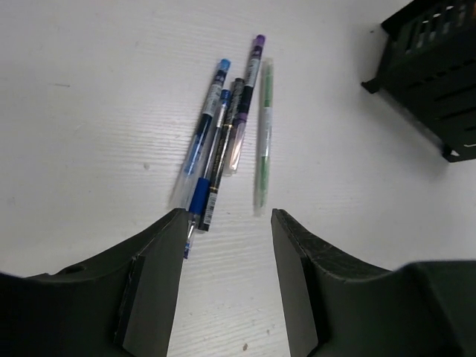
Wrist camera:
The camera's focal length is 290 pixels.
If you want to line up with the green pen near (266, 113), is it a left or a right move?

Going by the photo, right.

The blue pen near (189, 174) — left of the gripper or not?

Yes

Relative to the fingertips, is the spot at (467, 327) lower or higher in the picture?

The spot at (467, 327) is lower in the picture.

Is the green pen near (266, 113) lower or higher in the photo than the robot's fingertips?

In the photo, the green pen near (266, 113) appears higher than the robot's fingertips.

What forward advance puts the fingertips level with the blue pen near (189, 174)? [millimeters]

Approx. 73 millimeters.

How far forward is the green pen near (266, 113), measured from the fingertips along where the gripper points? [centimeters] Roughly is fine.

Close to 14 centimeters.

